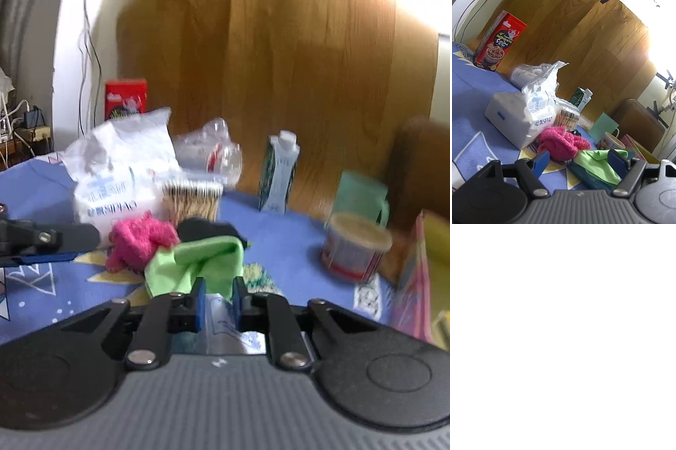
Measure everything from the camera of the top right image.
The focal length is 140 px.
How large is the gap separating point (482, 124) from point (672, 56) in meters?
0.80

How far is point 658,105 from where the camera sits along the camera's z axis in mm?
573

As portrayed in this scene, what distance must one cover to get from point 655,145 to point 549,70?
71.9cm

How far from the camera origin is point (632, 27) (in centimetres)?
44.6

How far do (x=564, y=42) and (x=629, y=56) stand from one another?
27.6 centimetres

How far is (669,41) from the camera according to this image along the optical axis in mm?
460

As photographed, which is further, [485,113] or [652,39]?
[652,39]

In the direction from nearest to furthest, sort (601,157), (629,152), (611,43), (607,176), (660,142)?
1. (607,176)
2. (601,157)
3. (629,152)
4. (611,43)
5. (660,142)

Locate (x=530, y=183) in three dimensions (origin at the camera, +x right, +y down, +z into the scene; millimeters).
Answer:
(-20, 39, 65)

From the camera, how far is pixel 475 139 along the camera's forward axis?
0.14m

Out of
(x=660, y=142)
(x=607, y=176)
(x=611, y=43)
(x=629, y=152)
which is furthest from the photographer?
(x=660, y=142)

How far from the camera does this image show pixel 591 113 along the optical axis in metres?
0.58

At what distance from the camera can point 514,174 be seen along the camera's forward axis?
3.48 inches

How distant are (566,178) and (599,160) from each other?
0.06m

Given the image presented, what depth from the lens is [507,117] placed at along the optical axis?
0.599ft

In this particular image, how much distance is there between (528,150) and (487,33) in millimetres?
391

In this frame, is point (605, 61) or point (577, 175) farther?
point (605, 61)

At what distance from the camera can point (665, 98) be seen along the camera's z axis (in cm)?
55.8

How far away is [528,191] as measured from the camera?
0.199ft

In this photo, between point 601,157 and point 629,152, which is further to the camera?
point 629,152

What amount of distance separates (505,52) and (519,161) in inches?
15.77

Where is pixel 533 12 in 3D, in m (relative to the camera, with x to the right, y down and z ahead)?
(-0.134, -0.395, 0.425)

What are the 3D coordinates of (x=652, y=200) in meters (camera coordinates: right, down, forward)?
(0.038, 0.039, 0.041)
